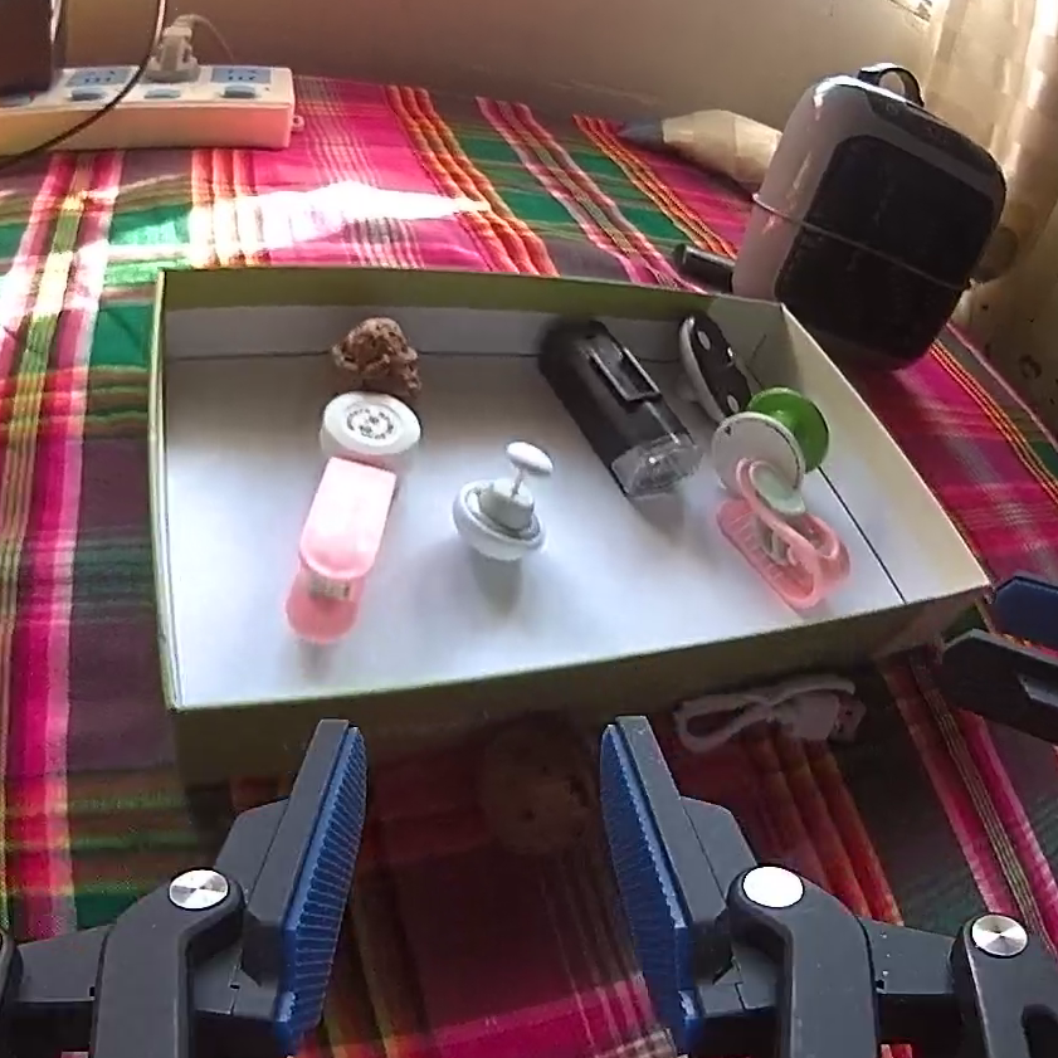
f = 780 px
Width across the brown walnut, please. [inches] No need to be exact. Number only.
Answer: 1
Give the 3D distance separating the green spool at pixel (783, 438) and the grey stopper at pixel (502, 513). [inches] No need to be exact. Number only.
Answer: 4
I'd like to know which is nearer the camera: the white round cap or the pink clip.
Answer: pink clip
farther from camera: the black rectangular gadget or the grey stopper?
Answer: black rectangular gadget
